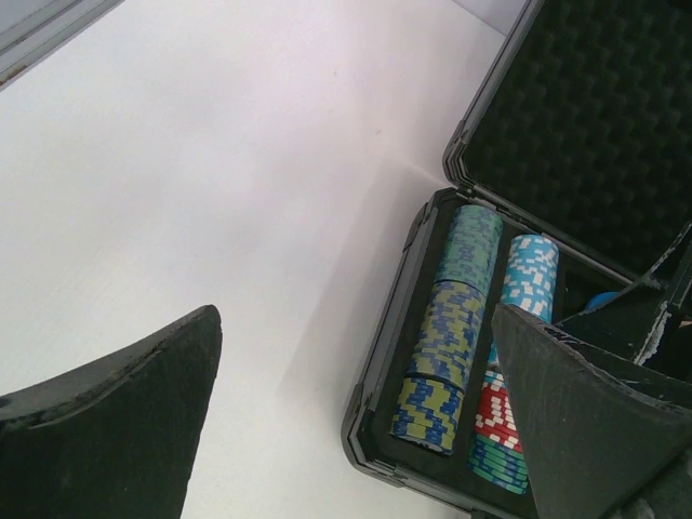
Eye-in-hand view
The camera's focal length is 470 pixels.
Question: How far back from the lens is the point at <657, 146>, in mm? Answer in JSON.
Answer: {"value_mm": 378}

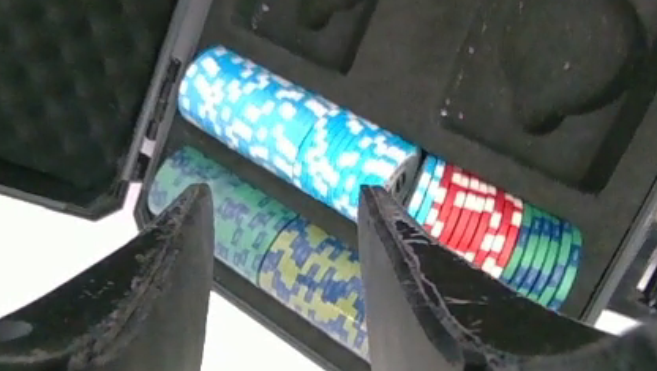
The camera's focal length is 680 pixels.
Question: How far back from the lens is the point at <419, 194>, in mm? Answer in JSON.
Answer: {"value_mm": 260}

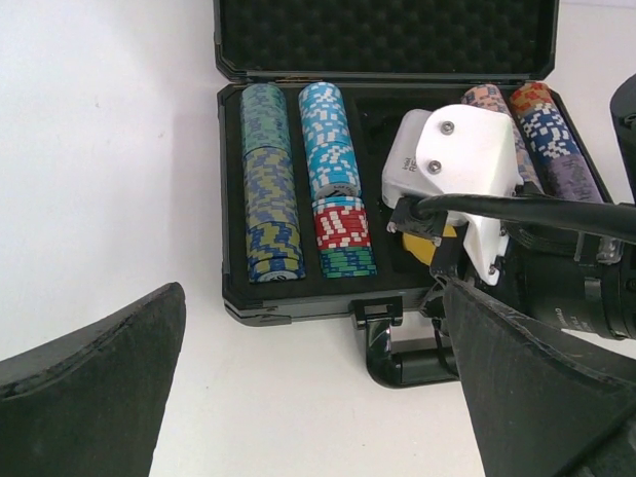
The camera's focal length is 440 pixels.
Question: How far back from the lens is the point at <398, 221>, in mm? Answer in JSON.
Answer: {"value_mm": 197}

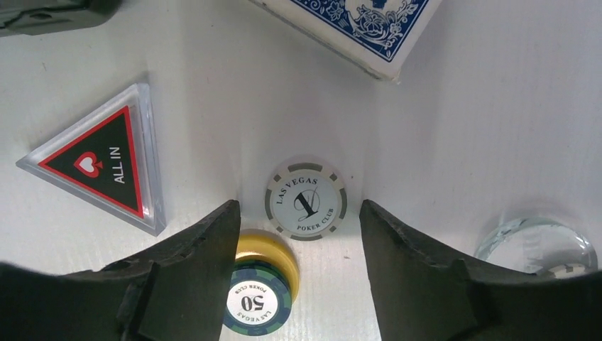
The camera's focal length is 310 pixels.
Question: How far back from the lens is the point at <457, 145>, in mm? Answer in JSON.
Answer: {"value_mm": 144}

